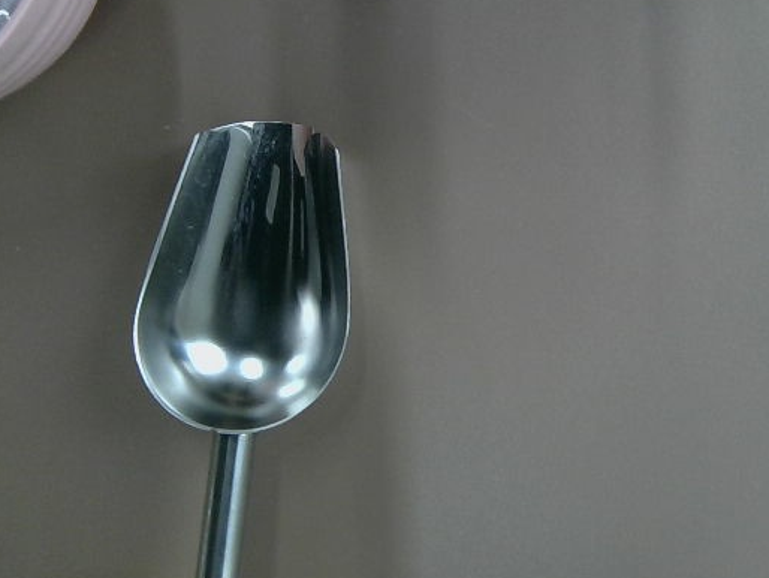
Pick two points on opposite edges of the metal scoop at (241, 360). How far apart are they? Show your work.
Real size ~ 19.0 cm
Edge pixels: (241, 123), (241, 524)
Size in pixels = 524 - 123 = 401 px
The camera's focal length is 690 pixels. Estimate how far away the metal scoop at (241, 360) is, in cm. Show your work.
Distance = focal length * real size / size in pixels = 690 * 19.0 / 401 = 32.7 cm
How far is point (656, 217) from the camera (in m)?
0.35
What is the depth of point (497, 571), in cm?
36.3
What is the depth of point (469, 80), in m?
0.35
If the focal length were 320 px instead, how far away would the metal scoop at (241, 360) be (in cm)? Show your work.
Distance = focal length * real size / size in pixels = 320 * 19.0 / 401 = 15.2 cm
